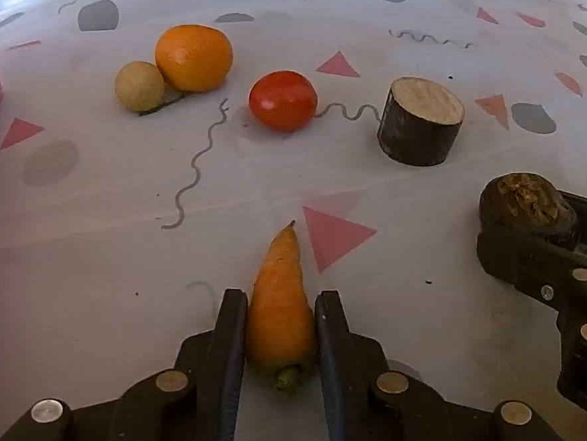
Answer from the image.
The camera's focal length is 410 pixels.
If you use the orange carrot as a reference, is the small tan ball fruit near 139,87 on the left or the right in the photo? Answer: left
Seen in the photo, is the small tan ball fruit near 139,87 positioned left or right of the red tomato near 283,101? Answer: left
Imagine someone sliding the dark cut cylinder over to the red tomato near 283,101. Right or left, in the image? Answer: left
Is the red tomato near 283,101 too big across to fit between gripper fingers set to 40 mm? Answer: no
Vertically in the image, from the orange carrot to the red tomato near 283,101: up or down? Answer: up
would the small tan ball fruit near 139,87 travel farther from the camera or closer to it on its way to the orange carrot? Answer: closer
